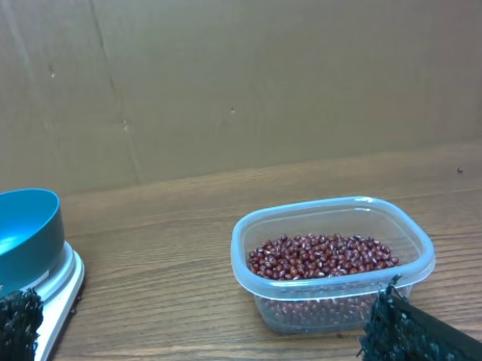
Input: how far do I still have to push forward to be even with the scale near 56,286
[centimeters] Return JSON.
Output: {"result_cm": 20.3}
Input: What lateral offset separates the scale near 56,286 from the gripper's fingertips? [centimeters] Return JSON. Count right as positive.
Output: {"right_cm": -15.9}
